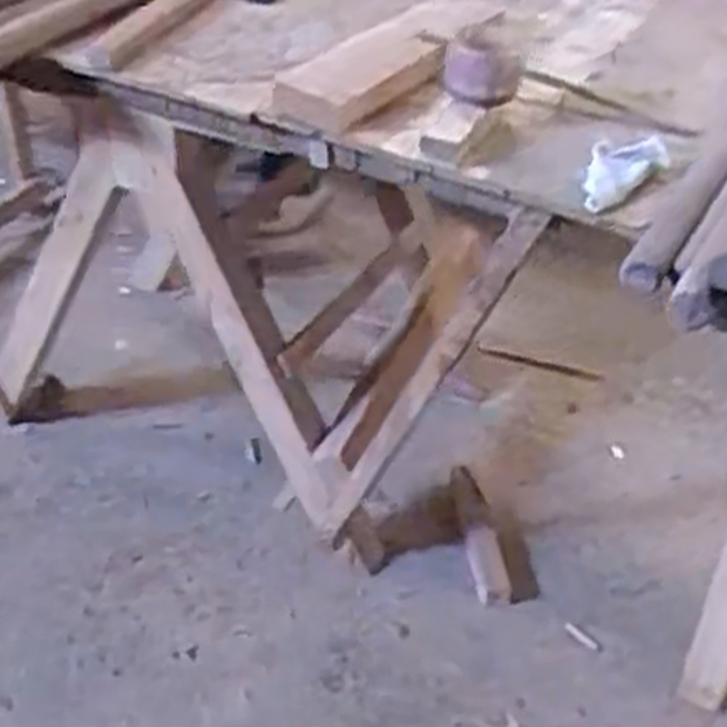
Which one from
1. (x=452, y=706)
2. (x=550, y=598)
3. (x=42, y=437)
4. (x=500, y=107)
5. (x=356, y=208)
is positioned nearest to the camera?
(x=500, y=107)

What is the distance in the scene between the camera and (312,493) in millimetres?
1688

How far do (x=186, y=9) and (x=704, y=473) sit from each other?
1.102 meters

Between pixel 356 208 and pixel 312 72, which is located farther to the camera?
pixel 356 208

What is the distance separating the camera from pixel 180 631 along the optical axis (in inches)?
64.70

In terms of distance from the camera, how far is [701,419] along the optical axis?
2.002 metres

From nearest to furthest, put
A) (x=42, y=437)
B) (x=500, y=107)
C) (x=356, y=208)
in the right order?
(x=500, y=107) → (x=42, y=437) → (x=356, y=208)

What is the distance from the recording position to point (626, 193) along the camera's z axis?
1.250m

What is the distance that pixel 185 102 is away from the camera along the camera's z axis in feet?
4.519

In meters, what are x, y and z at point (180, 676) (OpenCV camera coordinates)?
(-0.251, 0.428, 1.606)

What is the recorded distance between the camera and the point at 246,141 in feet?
4.664

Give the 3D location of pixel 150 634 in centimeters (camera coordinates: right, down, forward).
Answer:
(-29.8, 37.9, 164.0)

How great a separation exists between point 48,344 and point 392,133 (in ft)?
3.530

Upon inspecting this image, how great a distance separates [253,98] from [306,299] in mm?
1147

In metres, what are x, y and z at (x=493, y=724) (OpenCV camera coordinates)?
(0.169, 0.467, 1.537)

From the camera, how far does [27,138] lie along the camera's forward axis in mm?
2777

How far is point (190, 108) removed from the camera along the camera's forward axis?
1.387 metres

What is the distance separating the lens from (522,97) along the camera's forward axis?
4.353 feet

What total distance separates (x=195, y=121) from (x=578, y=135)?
0.432m

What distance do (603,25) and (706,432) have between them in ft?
2.325

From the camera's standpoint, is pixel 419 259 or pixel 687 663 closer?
pixel 687 663

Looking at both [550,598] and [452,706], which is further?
[550,598]

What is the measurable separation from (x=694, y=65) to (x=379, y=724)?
0.902m
